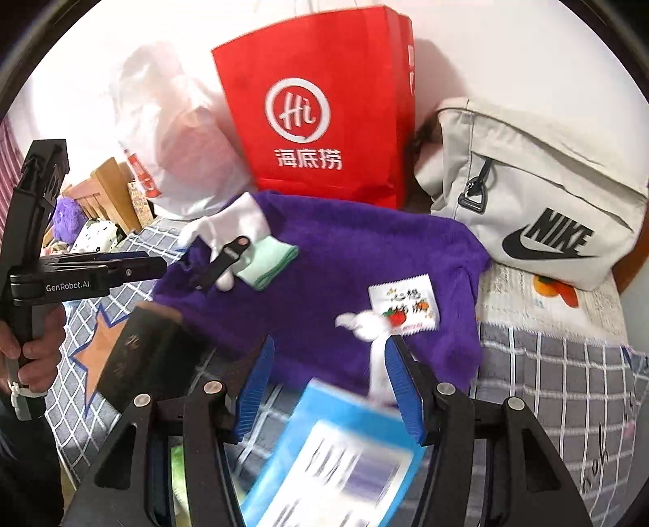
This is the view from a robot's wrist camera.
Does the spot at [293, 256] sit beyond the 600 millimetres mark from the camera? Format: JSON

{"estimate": false}

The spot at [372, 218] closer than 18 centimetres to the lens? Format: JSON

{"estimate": false}

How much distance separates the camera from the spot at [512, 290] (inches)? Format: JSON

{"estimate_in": 9.3}

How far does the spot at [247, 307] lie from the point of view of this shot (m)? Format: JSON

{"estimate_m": 0.262}

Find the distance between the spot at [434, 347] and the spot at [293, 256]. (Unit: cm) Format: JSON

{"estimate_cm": 18.6}

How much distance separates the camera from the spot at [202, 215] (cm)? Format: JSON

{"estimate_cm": 37.1}

